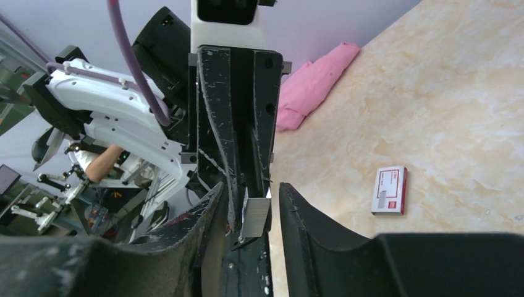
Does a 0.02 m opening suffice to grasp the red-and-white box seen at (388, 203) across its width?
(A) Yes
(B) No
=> (B) No
